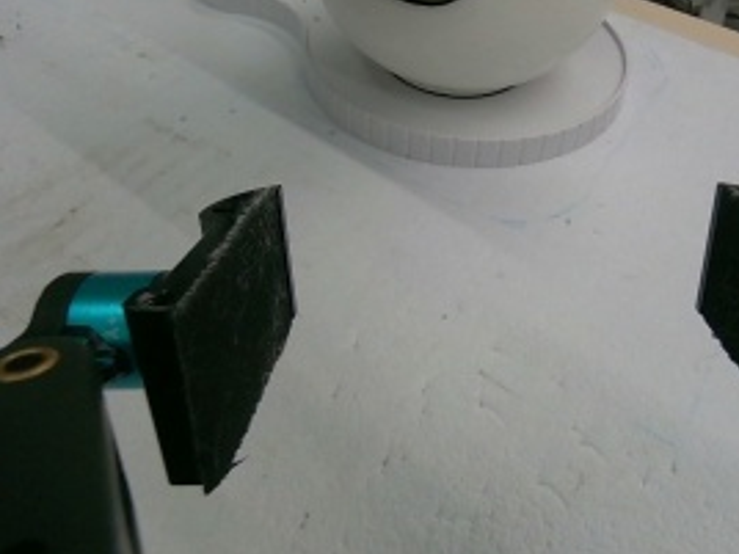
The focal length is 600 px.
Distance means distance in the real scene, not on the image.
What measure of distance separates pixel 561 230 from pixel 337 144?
0.348 feet

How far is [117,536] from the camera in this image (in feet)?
0.172

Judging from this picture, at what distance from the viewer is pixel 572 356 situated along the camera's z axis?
19.9 cm

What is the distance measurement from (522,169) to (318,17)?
0.139 meters

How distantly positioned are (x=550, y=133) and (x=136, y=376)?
21.7 cm

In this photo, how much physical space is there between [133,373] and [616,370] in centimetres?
16.0

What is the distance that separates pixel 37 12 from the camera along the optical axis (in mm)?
346

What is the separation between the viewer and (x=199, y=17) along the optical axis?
1.118 feet

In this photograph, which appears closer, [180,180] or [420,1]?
[420,1]

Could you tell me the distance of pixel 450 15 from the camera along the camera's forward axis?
0.214 meters

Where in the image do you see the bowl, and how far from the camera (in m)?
(472, 20), 0.214 m

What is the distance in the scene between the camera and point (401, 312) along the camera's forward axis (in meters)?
0.213

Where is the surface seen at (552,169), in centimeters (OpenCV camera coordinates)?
(8.3, -4.8, 26.0)

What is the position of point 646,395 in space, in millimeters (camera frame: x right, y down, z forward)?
(92, 39, 189)

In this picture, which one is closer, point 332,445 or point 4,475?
point 4,475

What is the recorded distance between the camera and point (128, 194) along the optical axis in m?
0.251

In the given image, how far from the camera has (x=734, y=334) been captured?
0.098m

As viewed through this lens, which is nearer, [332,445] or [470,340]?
[332,445]
